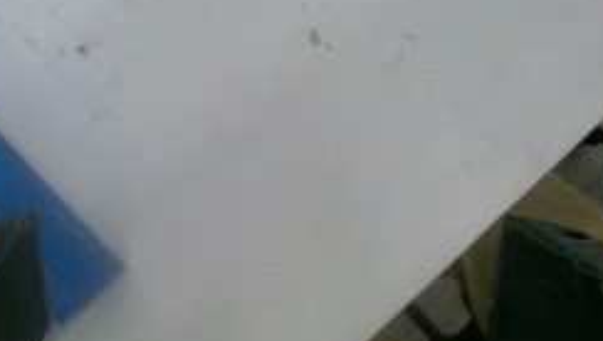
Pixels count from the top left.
Question: How far into the scene is the spot at 344,127, counting from the camera?
Answer: 34.9 cm.

Question: Is the spot at 421,166 in excess of 60 cm from the lens? Reply YES or NO.
Answer: NO.

Question: distance camera the spot at 80,154
Answer: 32.1 cm.

Question: Say the depth of the spot at 206,166.
Answer: 33.4 cm.

